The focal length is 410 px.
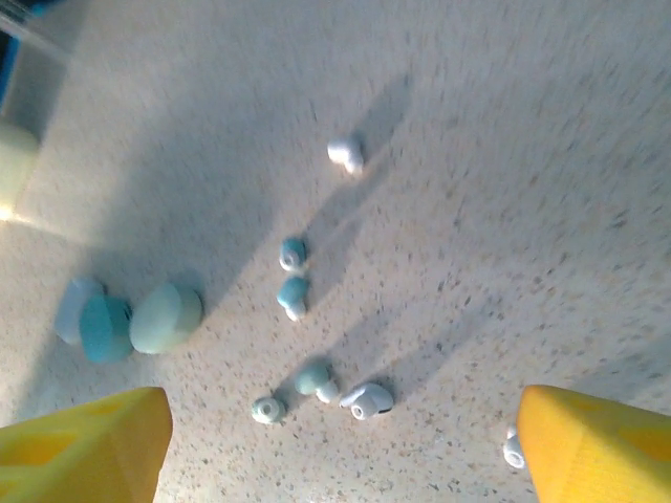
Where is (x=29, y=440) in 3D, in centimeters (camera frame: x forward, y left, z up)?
(7.1, 5.3, -3.2)

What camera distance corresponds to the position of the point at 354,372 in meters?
0.237

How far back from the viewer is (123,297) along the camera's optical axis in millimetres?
364

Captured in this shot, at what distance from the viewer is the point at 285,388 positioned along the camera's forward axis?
0.258 metres

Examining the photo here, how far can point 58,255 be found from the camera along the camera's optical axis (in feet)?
1.443

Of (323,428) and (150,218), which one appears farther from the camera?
(150,218)

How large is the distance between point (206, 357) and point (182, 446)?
2.53 inches

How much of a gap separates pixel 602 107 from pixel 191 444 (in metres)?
0.324

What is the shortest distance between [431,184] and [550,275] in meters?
0.081

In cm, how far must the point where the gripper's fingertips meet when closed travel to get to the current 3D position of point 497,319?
13.7

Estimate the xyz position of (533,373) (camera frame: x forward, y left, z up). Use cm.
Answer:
(19.1, -9.2, -5.5)

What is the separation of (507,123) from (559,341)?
0.118m

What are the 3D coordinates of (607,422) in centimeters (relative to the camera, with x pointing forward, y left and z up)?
(7.0, -4.7, -2.9)

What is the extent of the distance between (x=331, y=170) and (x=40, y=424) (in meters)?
0.228

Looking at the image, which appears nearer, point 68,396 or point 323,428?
point 323,428

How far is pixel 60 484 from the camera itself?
0.194 feet

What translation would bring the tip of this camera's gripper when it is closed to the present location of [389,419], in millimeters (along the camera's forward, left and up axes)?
(128, -27, -54)

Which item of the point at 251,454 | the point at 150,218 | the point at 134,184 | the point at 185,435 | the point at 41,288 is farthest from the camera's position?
the point at 41,288

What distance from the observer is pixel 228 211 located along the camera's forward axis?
319 mm

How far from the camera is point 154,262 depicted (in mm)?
352

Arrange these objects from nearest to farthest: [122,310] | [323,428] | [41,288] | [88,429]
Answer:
[88,429] → [323,428] → [122,310] → [41,288]

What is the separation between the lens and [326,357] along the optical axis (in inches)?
9.77

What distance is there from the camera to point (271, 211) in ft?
0.974

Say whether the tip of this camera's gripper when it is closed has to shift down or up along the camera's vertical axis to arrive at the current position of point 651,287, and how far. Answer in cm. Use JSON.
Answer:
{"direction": "up", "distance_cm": 2.1}

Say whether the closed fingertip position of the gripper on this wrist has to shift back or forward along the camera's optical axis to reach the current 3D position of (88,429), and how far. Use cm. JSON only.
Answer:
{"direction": "back", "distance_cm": 2.3}

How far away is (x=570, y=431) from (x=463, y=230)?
0.521 feet

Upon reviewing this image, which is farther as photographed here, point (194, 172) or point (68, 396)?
point (68, 396)
